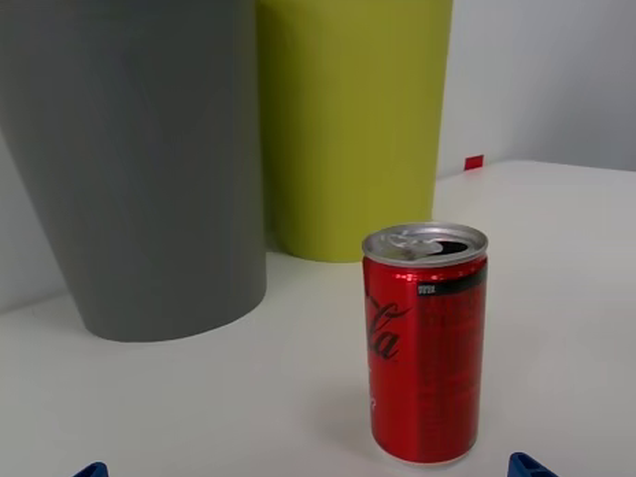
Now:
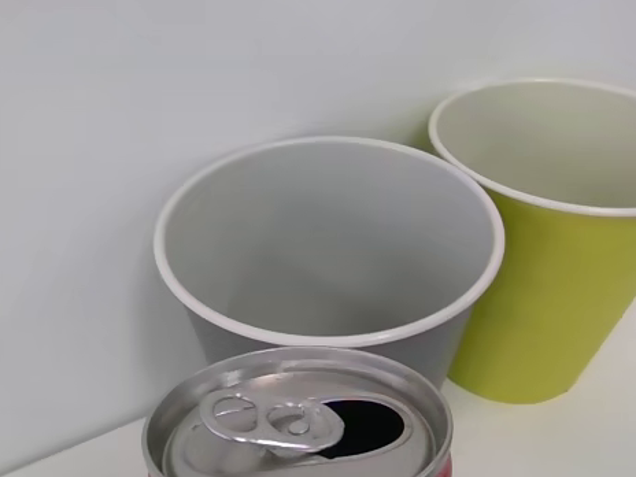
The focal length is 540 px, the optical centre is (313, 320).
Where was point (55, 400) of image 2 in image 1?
out of view
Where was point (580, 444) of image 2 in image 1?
hidden
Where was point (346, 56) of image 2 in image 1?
out of view
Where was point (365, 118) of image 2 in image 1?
hidden
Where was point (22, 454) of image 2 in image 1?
out of view
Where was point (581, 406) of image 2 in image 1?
hidden
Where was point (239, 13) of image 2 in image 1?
out of view
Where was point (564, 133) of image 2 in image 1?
hidden
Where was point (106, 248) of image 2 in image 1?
out of view
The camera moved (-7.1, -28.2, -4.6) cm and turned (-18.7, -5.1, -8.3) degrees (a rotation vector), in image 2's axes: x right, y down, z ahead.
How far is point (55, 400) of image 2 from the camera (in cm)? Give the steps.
Same point in image 1: out of view, so can't triangulate
Estimated depth ≈ 44.8 cm
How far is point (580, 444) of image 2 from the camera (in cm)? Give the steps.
Same point in image 1: hidden, so can't triangulate
Estimated depth ≈ 47.1 cm
